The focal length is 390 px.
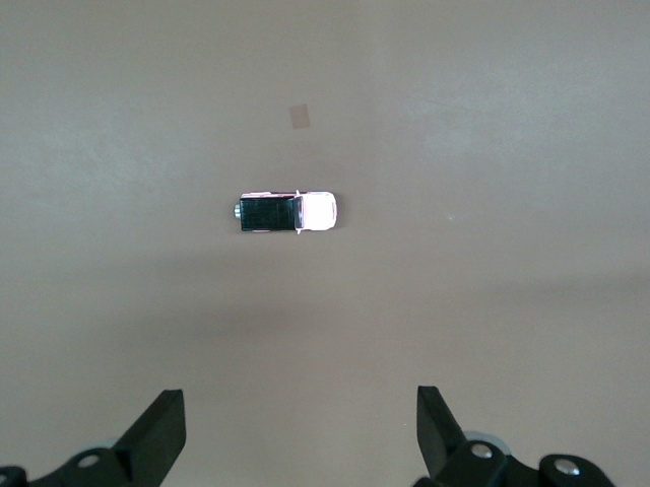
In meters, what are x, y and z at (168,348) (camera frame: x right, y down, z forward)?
(-0.234, 0.147, 0.572)

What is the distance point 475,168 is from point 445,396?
1.064ft

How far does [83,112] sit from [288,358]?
43.4cm

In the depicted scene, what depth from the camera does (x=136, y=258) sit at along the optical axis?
1.799ft

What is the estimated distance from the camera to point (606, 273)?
527 mm

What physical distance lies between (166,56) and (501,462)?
1.831 feet

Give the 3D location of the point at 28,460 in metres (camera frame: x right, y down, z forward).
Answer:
(-0.467, 0.331, 0.611)

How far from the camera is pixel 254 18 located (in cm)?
48.6

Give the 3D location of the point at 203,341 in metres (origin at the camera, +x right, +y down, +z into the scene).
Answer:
(-0.180, 0.135, 0.568)

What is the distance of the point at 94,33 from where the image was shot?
49.7 cm

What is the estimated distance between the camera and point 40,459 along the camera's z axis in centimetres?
61.1

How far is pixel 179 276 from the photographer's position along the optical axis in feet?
1.808

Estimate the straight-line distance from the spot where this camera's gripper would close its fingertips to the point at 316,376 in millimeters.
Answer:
426

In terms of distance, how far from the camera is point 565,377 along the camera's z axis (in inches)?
21.97

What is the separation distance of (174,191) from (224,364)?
25.8 centimetres

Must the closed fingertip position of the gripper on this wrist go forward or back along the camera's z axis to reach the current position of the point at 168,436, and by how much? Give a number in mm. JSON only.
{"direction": "back", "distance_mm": 28}

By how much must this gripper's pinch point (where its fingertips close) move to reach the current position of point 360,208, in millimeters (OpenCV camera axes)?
(53, -115, 362)

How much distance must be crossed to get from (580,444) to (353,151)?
1.777ft

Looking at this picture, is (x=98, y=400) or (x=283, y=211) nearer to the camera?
(x=283, y=211)

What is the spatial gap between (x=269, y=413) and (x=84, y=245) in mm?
359

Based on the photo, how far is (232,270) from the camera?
1.795 ft

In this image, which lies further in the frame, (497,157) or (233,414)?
(233,414)

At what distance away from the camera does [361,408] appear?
57.8 cm

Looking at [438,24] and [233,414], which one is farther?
[233,414]

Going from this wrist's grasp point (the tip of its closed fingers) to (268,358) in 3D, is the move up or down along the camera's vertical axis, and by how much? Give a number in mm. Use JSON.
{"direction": "down", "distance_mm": 98}
